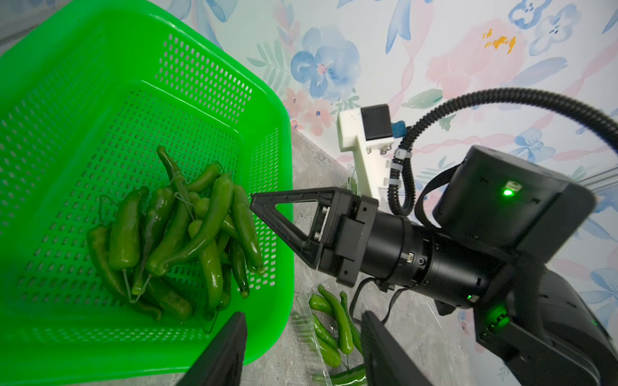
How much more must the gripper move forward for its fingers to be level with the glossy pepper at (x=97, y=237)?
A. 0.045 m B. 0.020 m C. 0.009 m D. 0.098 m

D

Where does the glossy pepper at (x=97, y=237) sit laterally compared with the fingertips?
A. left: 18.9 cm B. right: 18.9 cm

A

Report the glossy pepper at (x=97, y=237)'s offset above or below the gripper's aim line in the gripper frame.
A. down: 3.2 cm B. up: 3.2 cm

A

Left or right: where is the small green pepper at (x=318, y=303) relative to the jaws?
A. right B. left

A

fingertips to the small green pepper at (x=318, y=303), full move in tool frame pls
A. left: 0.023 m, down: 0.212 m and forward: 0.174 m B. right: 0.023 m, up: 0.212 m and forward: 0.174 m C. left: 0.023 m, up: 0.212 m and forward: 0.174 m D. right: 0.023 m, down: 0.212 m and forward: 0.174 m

D

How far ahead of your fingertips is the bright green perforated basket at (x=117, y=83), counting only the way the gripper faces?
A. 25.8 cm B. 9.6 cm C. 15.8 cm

A

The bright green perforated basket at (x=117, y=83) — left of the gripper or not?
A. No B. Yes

B

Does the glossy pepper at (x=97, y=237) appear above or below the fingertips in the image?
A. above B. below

A

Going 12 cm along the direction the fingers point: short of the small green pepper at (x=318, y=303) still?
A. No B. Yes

B

